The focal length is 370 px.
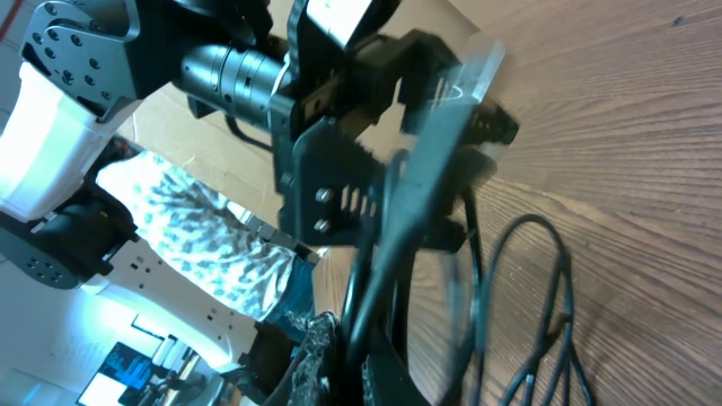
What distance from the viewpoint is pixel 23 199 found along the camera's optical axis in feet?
1.05

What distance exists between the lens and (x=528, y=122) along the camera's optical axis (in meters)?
0.50

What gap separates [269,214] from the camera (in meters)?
1.02

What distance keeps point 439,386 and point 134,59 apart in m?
0.37

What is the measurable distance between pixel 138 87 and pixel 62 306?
12.045ft

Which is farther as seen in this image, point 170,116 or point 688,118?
point 170,116

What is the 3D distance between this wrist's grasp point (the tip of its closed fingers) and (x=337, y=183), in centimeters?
7.2

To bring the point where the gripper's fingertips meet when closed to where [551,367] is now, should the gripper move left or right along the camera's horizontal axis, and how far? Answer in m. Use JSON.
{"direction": "right", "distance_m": 0.148}

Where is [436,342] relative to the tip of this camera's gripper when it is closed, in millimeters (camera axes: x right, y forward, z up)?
(87, 313, -123)

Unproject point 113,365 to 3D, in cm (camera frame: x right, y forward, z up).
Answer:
(-206.3, 305.7, -139.1)

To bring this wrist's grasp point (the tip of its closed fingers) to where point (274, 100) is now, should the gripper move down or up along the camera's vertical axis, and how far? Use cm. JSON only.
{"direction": "up", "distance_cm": 8.0}

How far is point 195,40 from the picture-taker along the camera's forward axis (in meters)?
0.21

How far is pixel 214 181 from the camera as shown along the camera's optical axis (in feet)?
3.25

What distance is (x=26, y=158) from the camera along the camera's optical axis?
292 mm

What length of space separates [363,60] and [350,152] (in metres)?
0.07

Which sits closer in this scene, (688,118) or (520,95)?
(688,118)

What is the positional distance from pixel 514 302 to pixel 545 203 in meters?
0.11

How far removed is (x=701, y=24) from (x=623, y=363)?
0.33 m

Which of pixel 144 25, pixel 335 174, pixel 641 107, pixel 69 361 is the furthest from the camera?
pixel 69 361

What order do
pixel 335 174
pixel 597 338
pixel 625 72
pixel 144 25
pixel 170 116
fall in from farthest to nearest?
pixel 170 116 > pixel 625 72 > pixel 597 338 > pixel 144 25 > pixel 335 174

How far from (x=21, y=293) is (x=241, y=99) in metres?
3.76

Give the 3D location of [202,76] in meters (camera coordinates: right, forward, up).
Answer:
(-0.090, 0.211, 0.072)

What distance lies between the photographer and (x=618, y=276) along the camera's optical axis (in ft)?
0.90

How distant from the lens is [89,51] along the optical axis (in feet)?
0.68

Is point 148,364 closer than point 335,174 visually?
No

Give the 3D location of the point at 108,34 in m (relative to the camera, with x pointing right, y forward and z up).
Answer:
(-0.141, 0.205, 0.094)

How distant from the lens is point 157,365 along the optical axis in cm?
304.4
